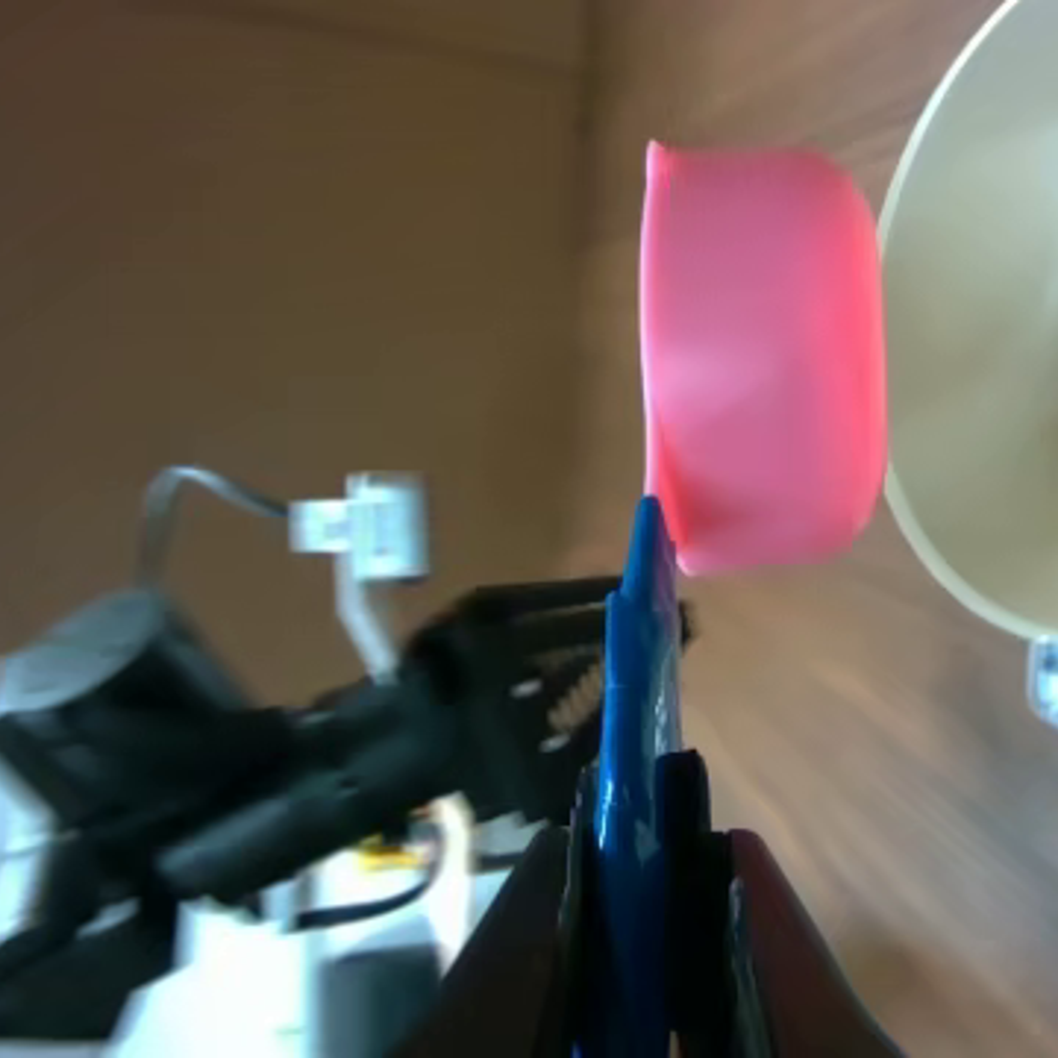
how wide would u say the pink scoop is
A. 27.3 cm
B. 3.6 cm
C. 7.0 cm
D. 13.8 cm
B
Tell me the actual length of the pink scoop.
A. 6.2 cm
B. 3.7 cm
A
